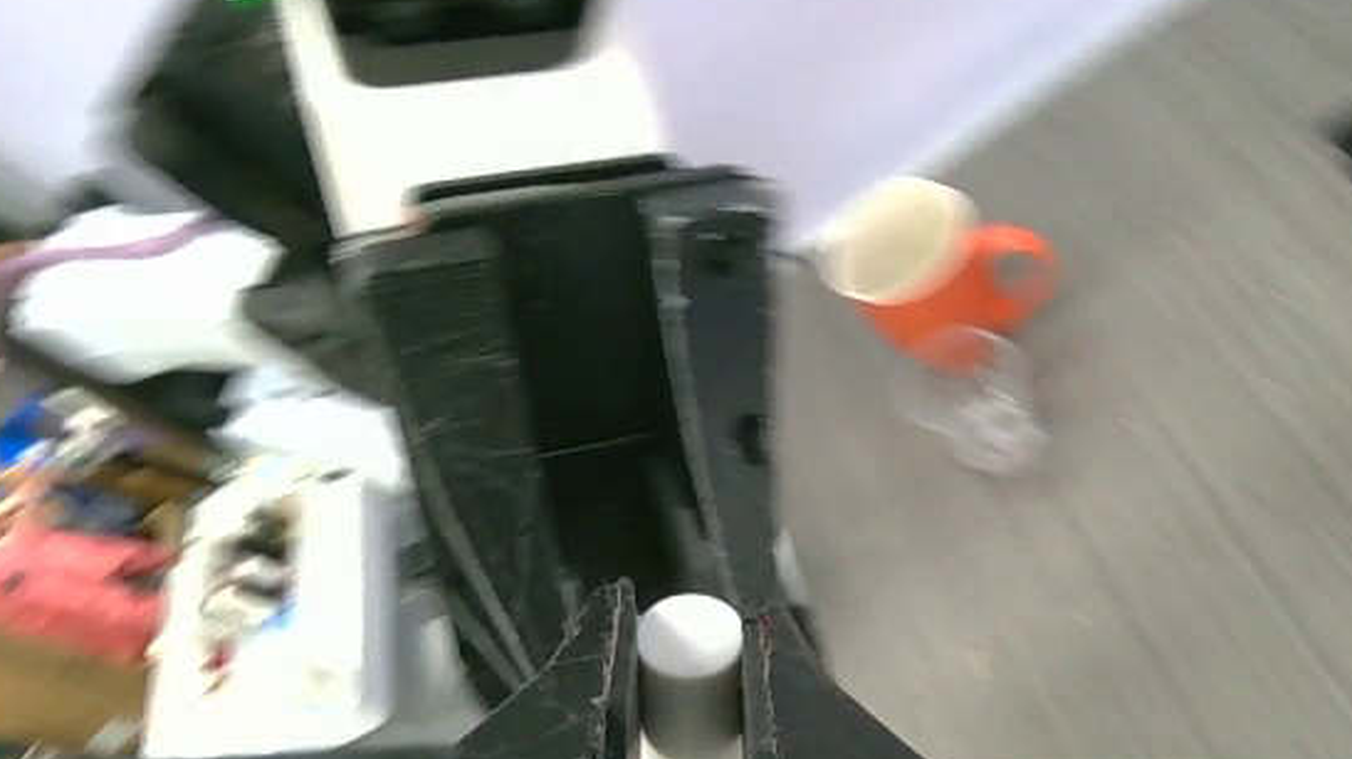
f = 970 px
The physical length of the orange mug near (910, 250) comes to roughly 11.9 cm.
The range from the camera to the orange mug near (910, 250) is 57.2 cm.
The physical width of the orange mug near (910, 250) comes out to 8.1 cm.
